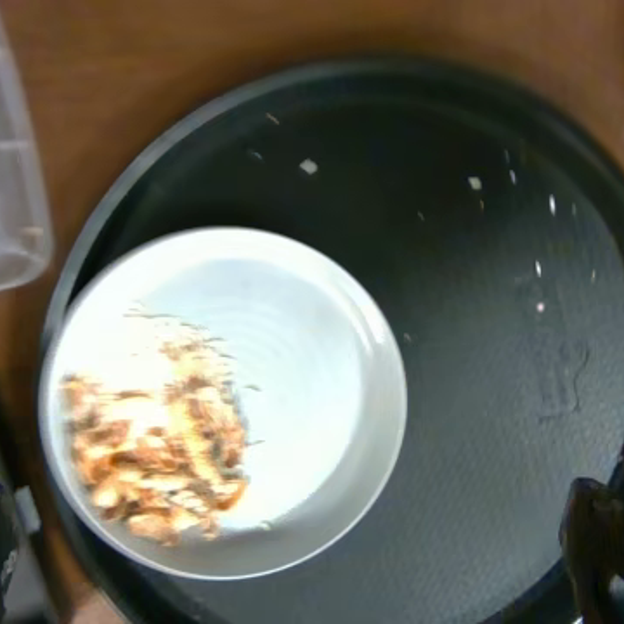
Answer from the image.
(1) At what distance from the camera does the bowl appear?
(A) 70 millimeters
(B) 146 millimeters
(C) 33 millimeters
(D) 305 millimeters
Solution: (D) 305 millimeters
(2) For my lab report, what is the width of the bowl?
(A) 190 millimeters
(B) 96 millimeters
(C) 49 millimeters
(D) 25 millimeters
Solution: (A) 190 millimeters
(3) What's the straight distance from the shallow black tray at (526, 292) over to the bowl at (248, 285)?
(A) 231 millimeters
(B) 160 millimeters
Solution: (B) 160 millimeters
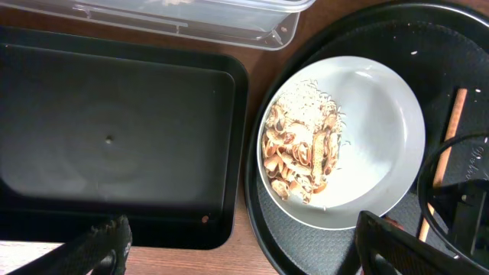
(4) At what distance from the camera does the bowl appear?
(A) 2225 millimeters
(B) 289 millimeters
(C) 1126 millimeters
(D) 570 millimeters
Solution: (B) 289 millimeters
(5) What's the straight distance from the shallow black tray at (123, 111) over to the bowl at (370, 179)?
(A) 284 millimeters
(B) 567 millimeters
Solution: (A) 284 millimeters
